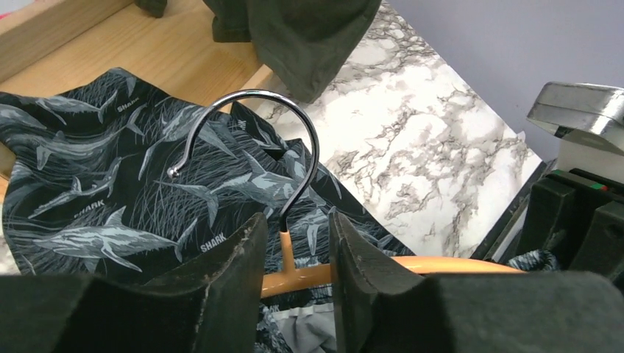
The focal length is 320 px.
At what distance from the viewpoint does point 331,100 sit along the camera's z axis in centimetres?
46.7

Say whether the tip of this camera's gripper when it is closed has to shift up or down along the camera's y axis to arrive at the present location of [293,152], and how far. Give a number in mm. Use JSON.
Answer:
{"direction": "up", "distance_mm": 51}

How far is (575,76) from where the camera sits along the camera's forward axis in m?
0.50

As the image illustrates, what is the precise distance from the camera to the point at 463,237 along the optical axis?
0.44 m

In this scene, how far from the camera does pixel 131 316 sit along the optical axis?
4.3 centimetres

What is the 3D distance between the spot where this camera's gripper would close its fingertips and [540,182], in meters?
0.16

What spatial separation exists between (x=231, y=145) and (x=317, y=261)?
148 mm

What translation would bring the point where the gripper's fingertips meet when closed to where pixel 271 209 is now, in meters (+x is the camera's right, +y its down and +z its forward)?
(-0.036, 0.011, 0.169)

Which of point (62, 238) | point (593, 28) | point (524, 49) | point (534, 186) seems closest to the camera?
point (534, 186)

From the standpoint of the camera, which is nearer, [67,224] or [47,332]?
[47,332]

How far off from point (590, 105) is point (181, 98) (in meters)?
0.35

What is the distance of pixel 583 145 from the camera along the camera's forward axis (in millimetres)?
192

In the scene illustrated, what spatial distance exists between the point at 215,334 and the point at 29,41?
425 millimetres

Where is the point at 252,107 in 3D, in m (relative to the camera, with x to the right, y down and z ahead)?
(-0.079, -0.092, 0.400)

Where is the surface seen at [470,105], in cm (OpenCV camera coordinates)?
(27.5, -13.2, 55.9)

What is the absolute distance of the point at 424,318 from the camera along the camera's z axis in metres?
0.04

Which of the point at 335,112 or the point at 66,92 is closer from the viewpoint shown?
the point at 66,92

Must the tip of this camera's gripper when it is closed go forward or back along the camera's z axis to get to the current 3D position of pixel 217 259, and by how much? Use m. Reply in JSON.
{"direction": "back", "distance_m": 0.059}

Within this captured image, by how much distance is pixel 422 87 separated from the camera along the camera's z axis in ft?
1.77

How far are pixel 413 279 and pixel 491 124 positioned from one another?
572mm

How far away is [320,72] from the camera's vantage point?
1.290ft

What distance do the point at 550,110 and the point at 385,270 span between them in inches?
6.11

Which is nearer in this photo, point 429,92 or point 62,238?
point 62,238

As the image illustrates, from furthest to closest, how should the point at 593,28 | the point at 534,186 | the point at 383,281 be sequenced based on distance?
the point at 593,28
the point at 534,186
the point at 383,281

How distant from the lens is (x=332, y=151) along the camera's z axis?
0.43 m

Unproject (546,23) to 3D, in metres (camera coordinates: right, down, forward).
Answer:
(0.357, -0.242, 0.486)

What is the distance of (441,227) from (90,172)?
16.36 inches
